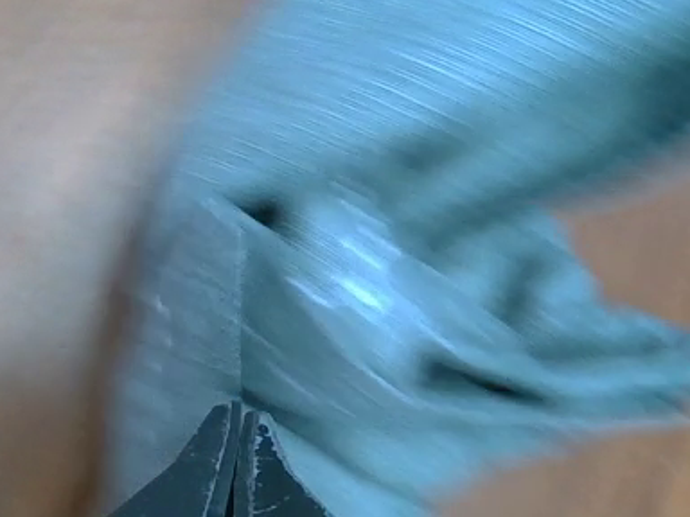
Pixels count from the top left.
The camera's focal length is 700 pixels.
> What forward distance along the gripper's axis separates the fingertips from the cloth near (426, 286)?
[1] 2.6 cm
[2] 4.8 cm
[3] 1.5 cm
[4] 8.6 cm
[4] 8.6 cm
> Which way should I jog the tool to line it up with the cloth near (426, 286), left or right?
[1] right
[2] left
[1] right
